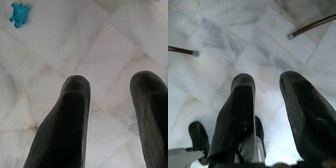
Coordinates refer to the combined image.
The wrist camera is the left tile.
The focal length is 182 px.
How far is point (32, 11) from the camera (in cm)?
69.6
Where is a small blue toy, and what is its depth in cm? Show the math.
Pixel: (19, 14)
Edges: (17, 27), (21, 3)
Size in pixels = sqrt((21 - 17)^2 + (27 - 3)^2) = 24 px
Physical size: about 9.5 cm
Distance from the camera = focal length * physical size / size in pixels = 182 * 9.5 / 24 = 72.0 cm
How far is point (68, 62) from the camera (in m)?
0.682
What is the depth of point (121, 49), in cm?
66.5
